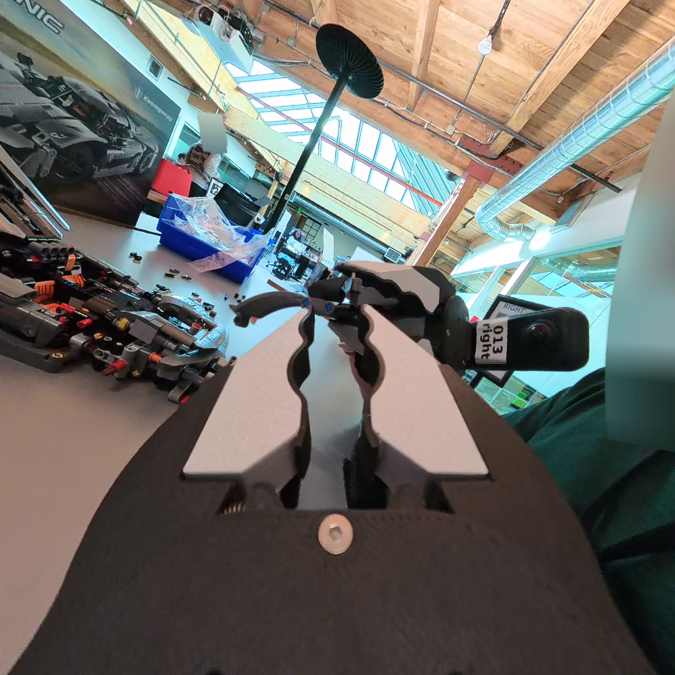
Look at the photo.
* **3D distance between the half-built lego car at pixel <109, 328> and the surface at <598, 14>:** 327cm
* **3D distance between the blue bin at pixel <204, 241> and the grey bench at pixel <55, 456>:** 55cm
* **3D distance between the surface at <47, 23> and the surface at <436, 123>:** 461cm
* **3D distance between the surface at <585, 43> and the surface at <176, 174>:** 329cm
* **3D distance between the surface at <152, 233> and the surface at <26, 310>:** 59cm
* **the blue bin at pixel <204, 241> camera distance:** 61cm
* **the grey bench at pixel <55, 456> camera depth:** 14cm
